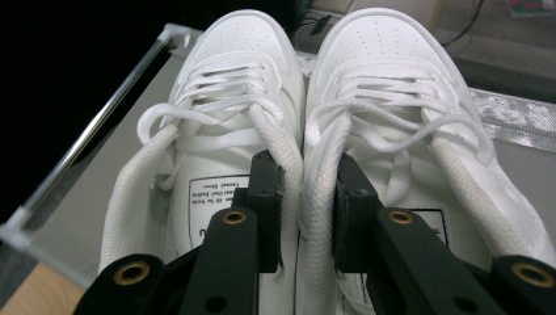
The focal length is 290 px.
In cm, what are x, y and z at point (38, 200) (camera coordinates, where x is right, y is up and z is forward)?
(-21.7, -3.9, 25.7)

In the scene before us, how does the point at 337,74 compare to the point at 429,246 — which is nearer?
the point at 429,246

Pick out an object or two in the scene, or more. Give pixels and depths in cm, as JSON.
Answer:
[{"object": "white sneakers", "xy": [366, 112], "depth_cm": 12.8}]

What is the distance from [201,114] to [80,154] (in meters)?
0.208

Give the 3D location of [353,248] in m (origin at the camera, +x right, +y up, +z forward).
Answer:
(0.021, -0.025, 0.079)

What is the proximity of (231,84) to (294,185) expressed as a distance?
0.091 m

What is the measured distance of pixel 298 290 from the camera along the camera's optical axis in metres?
0.092

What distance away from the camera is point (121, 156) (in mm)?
279

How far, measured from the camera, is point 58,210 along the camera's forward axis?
251 millimetres

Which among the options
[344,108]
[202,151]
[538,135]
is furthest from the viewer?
[538,135]

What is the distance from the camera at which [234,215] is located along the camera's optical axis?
0.073 m

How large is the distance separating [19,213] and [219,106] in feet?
0.750

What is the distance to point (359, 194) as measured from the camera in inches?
3.04

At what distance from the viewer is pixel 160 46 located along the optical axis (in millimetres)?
332

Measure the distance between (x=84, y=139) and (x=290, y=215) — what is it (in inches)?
10.88

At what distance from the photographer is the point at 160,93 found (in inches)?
12.17

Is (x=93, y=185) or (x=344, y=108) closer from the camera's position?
(x=344, y=108)

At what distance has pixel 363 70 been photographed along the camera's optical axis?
15.2 centimetres
